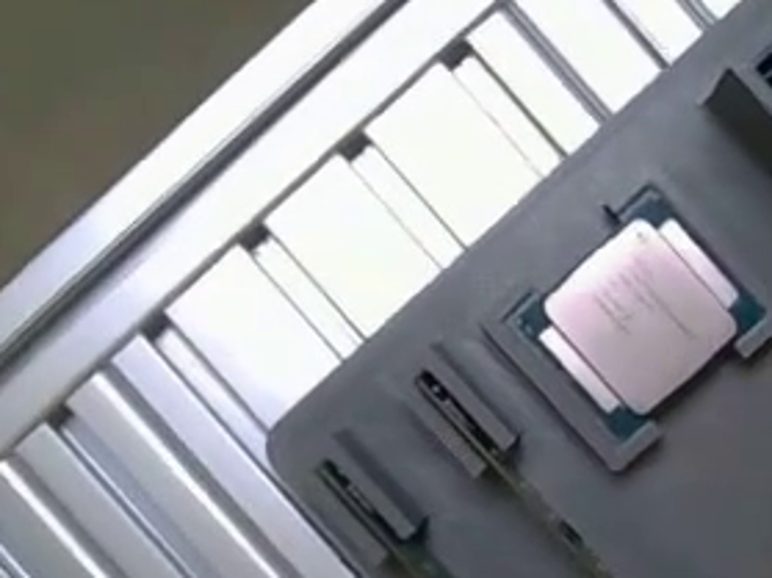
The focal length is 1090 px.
**How far is the silver processor chip at (643, 313) from where the picture was taken? Measure in inches.**
11.6 inches.

**Would the silver processor chip at (643, 313) make it through a 3 inches-wide passage? (Y/N)**
Y.

